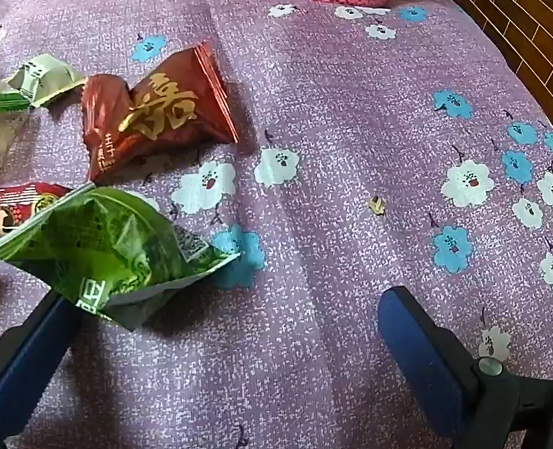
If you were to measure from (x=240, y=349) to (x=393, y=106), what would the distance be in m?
0.133

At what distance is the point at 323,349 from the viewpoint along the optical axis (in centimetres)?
10.7

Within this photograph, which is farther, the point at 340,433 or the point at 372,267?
the point at 372,267

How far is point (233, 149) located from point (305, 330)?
7.6 cm

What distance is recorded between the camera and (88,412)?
8.7 cm

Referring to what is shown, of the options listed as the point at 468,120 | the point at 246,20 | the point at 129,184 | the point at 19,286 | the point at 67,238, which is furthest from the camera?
the point at 246,20

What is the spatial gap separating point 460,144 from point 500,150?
2.5 cm

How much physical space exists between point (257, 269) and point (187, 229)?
0.095 feet

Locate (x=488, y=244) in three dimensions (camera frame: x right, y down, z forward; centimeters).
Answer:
(8.9, 1.0, 12.9)

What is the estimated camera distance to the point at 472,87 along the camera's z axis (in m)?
0.176

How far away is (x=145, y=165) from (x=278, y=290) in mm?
74

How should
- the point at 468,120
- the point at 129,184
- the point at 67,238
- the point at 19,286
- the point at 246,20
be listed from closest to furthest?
the point at 67,238, the point at 19,286, the point at 129,184, the point at 468,120, the point at 246,20

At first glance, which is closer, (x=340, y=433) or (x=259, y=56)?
(x=340, y=433)

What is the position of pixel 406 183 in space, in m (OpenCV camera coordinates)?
(0.055, -0.016, 0.142)

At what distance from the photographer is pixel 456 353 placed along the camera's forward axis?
0.251ft

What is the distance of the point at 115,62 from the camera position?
0.554 feet

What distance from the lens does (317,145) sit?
0.146m

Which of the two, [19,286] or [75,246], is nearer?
[75,246]

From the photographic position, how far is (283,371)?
10.2cm

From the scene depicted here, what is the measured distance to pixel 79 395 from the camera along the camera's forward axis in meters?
0.089

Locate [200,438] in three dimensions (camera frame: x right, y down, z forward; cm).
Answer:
(-2.0, 6.3, 8.9)

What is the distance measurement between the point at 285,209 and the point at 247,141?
3.6 cm

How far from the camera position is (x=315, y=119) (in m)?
0.154
